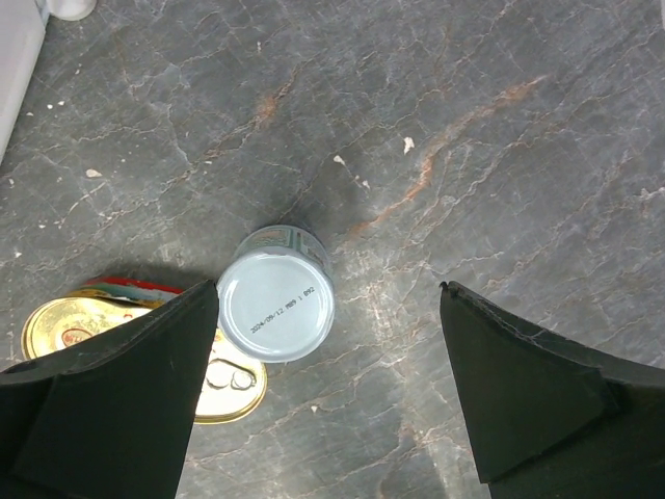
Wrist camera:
how far r the fingers from the gold oval tin near <63, 322>
A) 28cm
B) 18cm
Answer:
B
The small white-lidded can near <275, 290> — left of the gripper or not?
A) No
B) Yes
Answer:
B
Along the approach direction, how far is the small white-lidded can near <275, 290> past the fingertips? A rough figure will do.
Answer:
4cm
